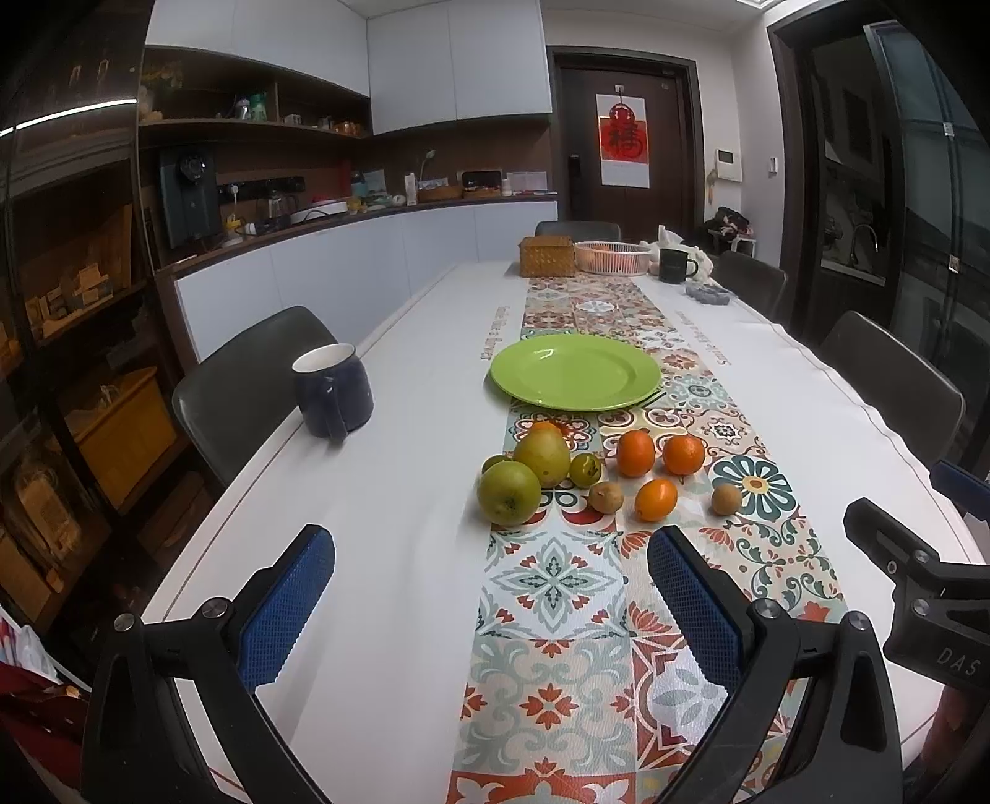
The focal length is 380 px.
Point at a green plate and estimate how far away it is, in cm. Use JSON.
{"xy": [575, 370], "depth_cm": 50.2}
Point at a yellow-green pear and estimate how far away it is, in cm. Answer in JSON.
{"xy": [542, 456], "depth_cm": 30.2}
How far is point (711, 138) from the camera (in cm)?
160.2
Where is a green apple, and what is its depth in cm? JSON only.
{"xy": [509, 493], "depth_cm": 27.2}
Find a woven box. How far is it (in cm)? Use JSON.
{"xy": [548, 255], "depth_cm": 99.5}
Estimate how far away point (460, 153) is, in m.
1.929
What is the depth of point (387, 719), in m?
0.165
